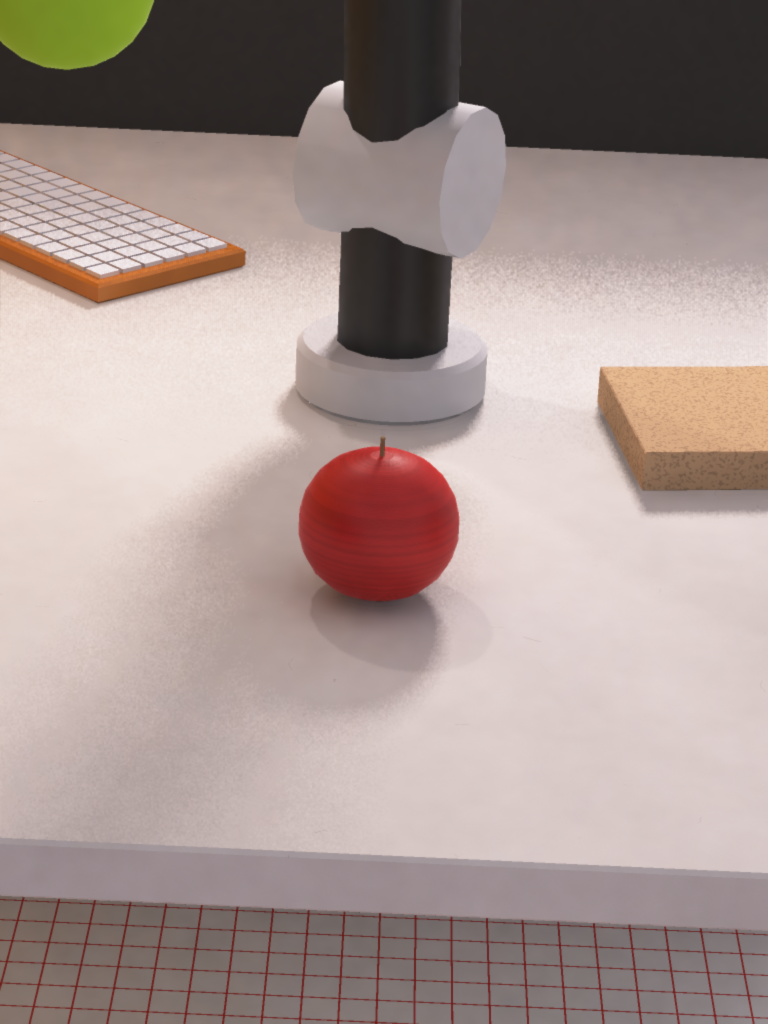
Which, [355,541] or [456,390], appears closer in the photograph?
[355,541]

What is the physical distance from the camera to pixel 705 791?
1.217m

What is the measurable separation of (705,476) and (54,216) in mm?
586

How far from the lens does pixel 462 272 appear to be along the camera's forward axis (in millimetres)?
1864

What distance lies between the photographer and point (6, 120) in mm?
2151

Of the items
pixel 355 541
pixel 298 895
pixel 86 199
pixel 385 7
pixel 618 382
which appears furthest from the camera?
pixel 86 199

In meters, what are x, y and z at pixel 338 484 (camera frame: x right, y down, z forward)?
(-0.023, -0.014, 1.348)

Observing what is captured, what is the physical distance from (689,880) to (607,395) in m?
0.520

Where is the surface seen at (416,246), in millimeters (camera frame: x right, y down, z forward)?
(19, -159, 1576)

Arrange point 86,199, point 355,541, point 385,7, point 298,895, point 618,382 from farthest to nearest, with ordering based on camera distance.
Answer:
point 86,199, point 618,382, point 385,7, point 355,541, point 298,895

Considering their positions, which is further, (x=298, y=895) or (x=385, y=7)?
(x=385, y=7)

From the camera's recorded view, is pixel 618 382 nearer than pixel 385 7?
No

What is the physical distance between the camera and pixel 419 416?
1.598 meters

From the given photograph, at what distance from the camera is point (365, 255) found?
158.5 cm

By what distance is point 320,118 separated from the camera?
5.150 ft

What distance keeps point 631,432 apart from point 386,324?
0.543 feet

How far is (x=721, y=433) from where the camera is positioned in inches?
60.96

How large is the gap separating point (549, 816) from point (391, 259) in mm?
490

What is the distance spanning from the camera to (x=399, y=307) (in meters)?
1.593

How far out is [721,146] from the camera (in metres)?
2.149

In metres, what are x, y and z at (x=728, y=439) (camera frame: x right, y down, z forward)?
(0.202, -0.042, 1.540)

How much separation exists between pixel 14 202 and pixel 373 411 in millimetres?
442

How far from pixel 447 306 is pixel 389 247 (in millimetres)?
62
